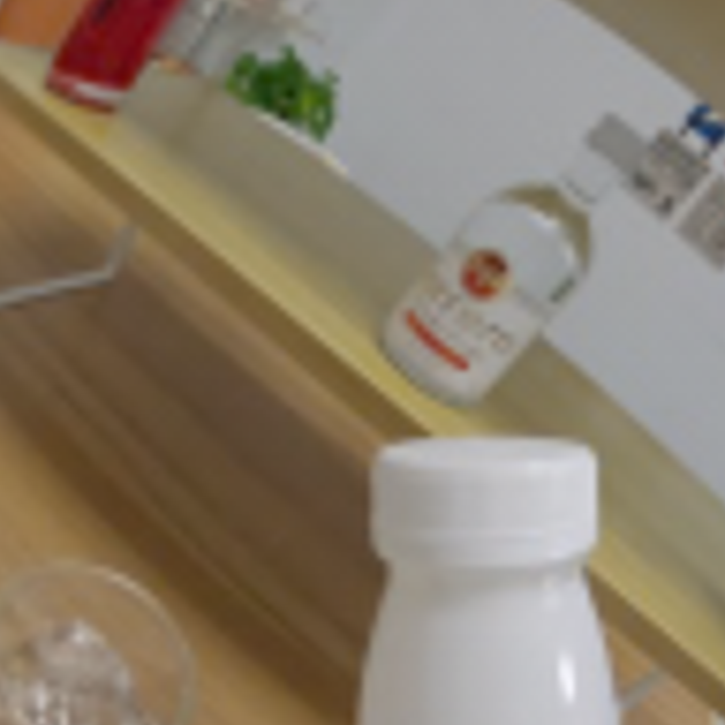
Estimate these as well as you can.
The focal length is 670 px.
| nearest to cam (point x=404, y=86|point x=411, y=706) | point x=411, y=706 |
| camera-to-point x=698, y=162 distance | 1.71 metres |
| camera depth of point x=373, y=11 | 1.90 metres |
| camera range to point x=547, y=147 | 1.87 metres |
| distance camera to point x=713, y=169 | 1.69 metres |
